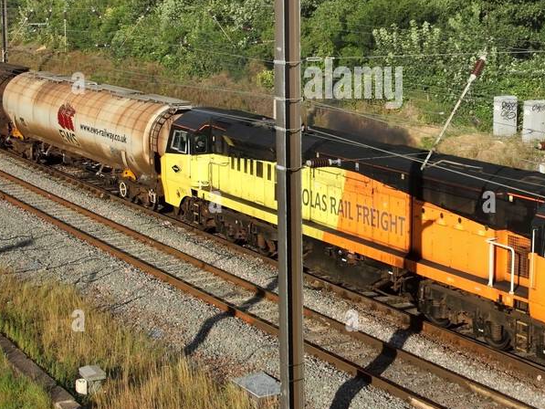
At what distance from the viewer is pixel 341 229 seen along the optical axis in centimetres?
1767

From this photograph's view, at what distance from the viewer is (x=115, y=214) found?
2509cm

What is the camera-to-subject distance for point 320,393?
13830 mm

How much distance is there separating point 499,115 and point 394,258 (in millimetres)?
17065

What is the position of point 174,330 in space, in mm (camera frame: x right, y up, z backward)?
(-1809, -2354, -16636)

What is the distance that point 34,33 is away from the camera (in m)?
63.5

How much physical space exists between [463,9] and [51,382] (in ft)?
91.0

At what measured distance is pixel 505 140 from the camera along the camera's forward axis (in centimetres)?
3091

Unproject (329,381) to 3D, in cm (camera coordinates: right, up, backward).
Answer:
(94, -287, -1425)

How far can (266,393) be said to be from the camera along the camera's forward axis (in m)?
13.5

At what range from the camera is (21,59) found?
57.7 m

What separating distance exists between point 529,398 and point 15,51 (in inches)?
2153

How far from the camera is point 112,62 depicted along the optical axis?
50.4 metres

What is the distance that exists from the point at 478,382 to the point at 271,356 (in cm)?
366

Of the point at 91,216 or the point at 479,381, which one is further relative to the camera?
the point at 91,216

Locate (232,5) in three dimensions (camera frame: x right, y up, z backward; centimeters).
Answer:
(-201, 998, -4250)

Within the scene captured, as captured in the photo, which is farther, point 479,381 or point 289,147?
point 479,381

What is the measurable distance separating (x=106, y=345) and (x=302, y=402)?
534 cm

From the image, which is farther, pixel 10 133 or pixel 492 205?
pixel 10 133

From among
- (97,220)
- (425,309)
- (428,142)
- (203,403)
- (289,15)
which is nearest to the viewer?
(289,15)

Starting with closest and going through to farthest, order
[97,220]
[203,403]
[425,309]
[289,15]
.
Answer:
1. [289,15]
2. [203,403]
3. [425,309]
4. [97,220]

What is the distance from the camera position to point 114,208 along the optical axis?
2576 cm

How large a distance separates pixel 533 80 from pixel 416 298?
64.3ft
